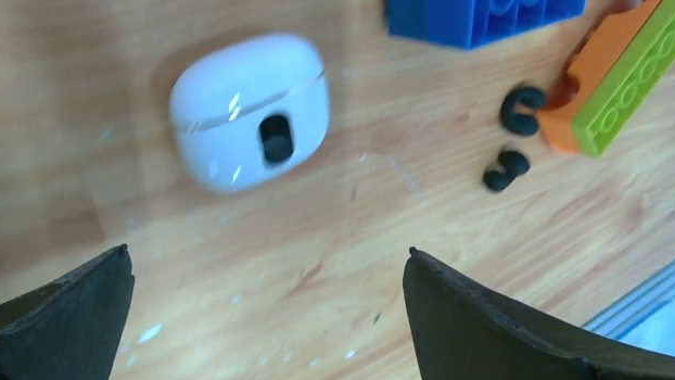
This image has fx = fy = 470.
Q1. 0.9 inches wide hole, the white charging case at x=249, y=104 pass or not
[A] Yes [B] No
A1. B

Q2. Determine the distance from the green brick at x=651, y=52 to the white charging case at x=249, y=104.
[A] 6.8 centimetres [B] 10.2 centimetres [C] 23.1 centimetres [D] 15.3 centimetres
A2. C

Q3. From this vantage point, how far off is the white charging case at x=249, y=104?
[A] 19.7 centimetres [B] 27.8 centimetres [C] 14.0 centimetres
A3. C

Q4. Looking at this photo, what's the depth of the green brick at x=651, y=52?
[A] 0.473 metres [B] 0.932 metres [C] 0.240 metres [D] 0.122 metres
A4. C

